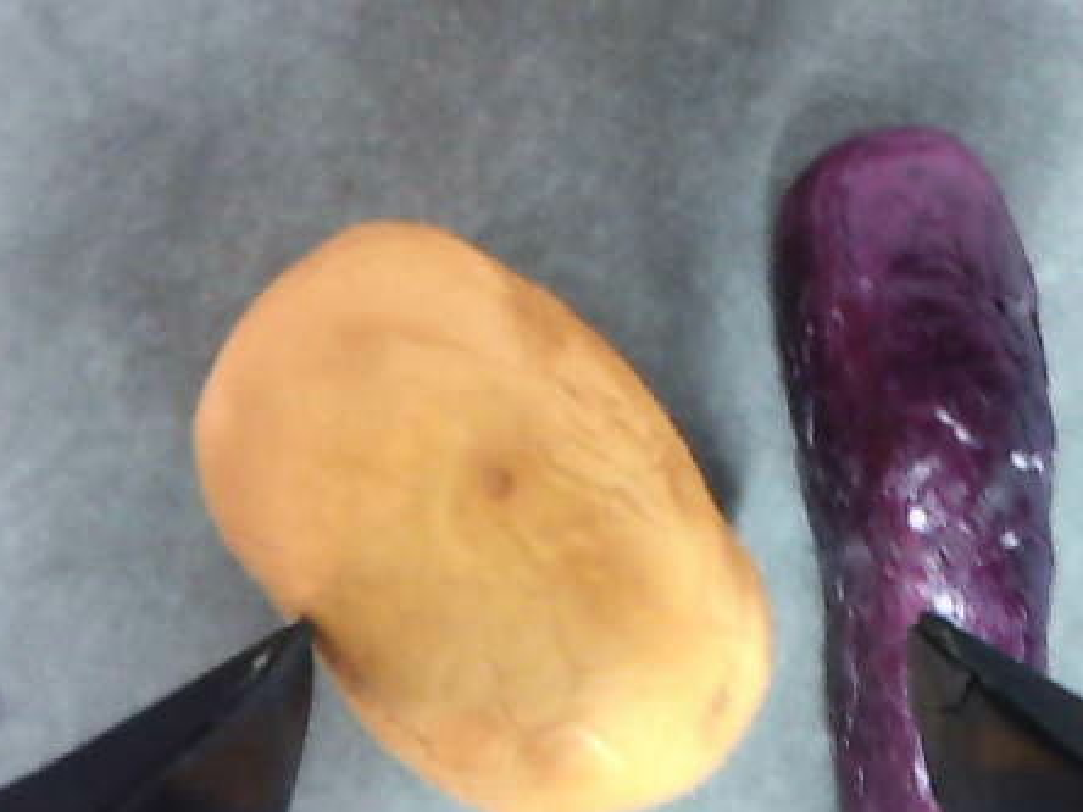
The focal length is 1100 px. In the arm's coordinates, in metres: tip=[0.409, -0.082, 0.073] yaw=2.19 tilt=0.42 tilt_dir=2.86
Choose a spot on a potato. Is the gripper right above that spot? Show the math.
Potato: pixel (452, 484)
Spot straight below the gripper: (592, 636)
Error right in the picture ≈ -0.016 m
Error up in the picture ≈ 0.020 m
Picture right, in the arm's axes = (cos(yaw), sin(yaw)) = (cos(2.19), sin(2.19)) = (-0.580, 0.814)
Picture up, in the arm's axes = (-sin(yaw), cos(yaw)) = (-0.814, -0.580)
Move = error right × picture right + error up × picture up = -0.016 × (-0.580, 0.814) + 0.020 × (-0.814, -0.580) = (-0.007, -0.025) m
Goal = tip + move = (0.409, -0.082) + (-0.007, -0.025) = (0.402, -0.107) m
Distance to move = √((-0.007)² + (-0.025)²) = 0.026 m
Lined up (within 0.02 m)? 0.026 ≥ 0.02, so no
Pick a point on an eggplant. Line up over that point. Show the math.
Eggplant: pixel (906, 318)
Spot straight below the gripper: (592, 636)
Error right in the picture ≈ 0.056 m
Error up in the picture ≈ 0.040 m
Picture right, in the arm's axes = (cos(yaw), sin(yaw)) = (cos(2.19), sin(2.19)) = (-0.580, 0.814)
Picture up, in the arm's axes = (-sin(yaw), cos(yaw)) = (-0.814, -0.580)
Move = error right × picture right + error up × picture up = 0.056 × (-0.580, 0.814) + 0.040 × (-0.814, -0.580) = (-0.065, 0.022) m
Goal = tip + move = (0.409, -0.082) + (-0.065, 0.022) = (0.344, -0.060) m
Distance to move = √((-0.065)² + 0.022²) = 0.069 m
Lined up already (within 0.02 m)? 0.069 ≥ 0.02, so no
